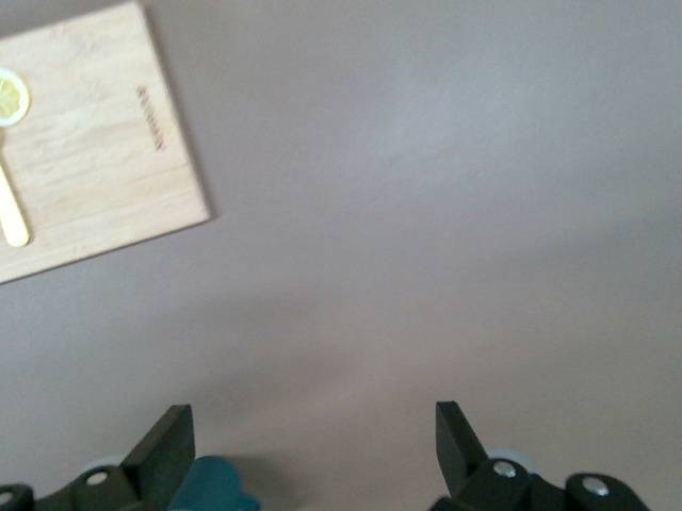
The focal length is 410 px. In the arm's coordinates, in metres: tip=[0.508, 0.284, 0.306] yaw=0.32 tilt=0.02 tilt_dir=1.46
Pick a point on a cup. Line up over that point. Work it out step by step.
Cup: at (213, 485)
Spot straight below the gripper: (329, 282)
Offset right in the picture ~ -0.131 m
Offset up in the picture ~ -0.216 m
Picture right, in the arm's axes = (cos(yaw), sin(yaw)) = (cos(0.32), sin(0.32)) = (0.949, 0.315)
Picture up, in the arm's axes = (-sin(yaw), cos(yaw)) = (-0.315, 0.949)
Move = offset right * picture right + offset up * picture up = -0.131 * (0.949, 0.315) + (-0.216) * (-0.315, 0.949) = (-0.056, -0.246) m
New position = tip + move = (0.508, 0.284) + (-0.056, -0.246) = (0.452, 0.038) m
Length of the move = sqrt((-0.056)**2 + (-0.246)**2) = 0.252 m
Lined up before the move (within 0.02 m)? 0.252 >= 0.02, so no
